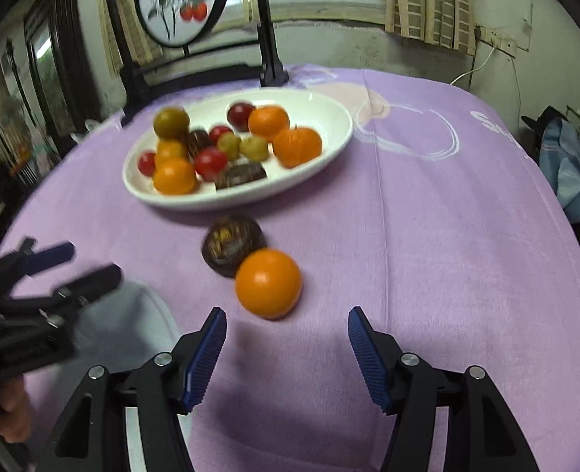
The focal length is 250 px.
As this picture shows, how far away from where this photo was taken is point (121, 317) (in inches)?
5.68

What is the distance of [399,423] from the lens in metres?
0.05

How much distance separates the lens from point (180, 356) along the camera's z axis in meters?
0.07

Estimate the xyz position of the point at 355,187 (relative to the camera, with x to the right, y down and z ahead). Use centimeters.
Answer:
(5.6, -4.2, 20.3)

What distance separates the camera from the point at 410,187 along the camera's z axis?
193 mm

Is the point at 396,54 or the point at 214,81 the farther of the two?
the point at 396,54

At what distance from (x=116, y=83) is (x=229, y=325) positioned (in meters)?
1.63

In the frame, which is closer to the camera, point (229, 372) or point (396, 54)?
point (229, 372)

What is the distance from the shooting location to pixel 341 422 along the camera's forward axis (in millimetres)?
98

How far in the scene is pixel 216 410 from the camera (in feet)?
0.35

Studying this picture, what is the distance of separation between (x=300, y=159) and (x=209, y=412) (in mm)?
197

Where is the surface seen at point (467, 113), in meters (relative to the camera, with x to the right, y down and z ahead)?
(0.292, -0.208, 0.288)

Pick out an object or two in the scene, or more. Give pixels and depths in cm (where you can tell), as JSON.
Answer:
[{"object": "dark water chestnut", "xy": [230, 249]}, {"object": "orange tomato", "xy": [268, 283], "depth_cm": 12.4}]

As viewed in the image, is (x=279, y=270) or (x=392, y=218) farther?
(x=392, y=218)

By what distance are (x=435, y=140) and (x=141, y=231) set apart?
329mm

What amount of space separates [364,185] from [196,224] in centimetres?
14.7

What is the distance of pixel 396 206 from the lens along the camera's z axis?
18.2 centimetres

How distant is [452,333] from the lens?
0.378 feet
